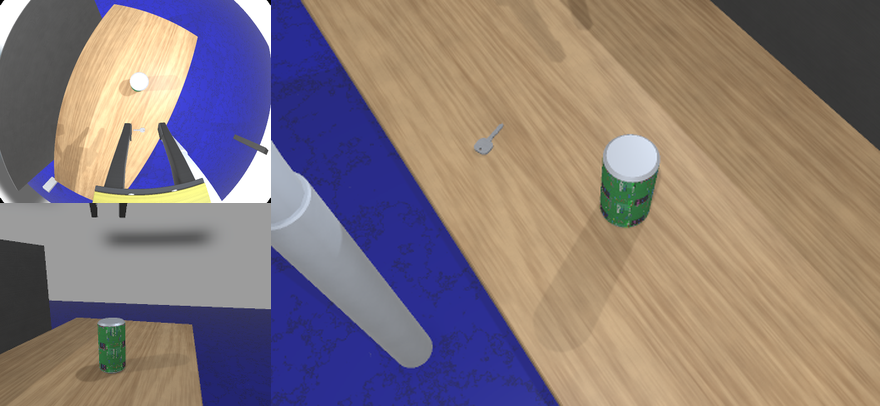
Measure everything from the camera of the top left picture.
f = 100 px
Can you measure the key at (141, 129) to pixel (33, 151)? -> 797 millimetres
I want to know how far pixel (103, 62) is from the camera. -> 461 millimetres
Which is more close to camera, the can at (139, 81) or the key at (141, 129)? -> the can
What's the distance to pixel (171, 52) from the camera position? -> 463 millimetres
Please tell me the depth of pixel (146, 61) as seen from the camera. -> 465 millimetres
